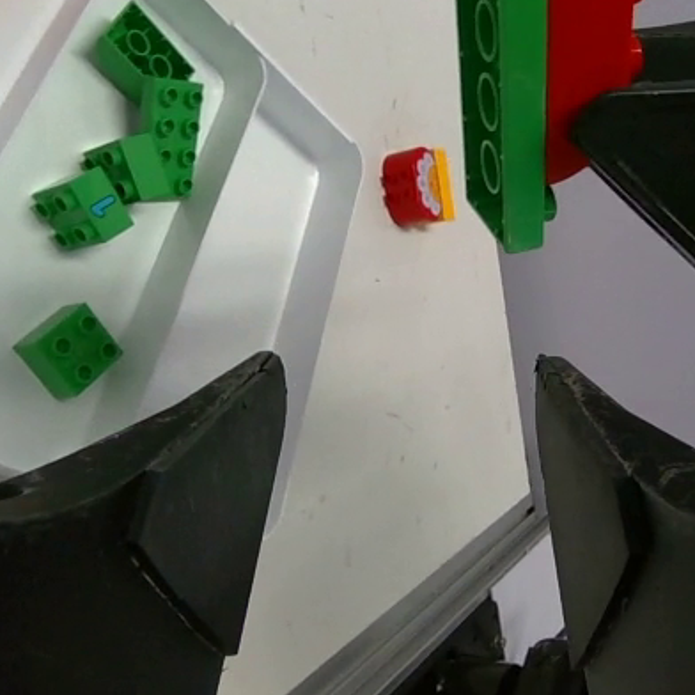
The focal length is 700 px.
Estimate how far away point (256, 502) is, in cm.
12.6
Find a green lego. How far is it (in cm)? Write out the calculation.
Pixel: (70, 348)
Opposite edges: (46, 321), (93, 382)
Size in pixels = sqrt((93 - 46)**2 + (382 - 321)**2) = 77 px
Physical size ~ 3.4 cm
Depth = focal length * physical size / size in pixels = 700 * 3.4 / 77 = 30.9 cm
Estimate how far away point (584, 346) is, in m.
0.785
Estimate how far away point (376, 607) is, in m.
0.521
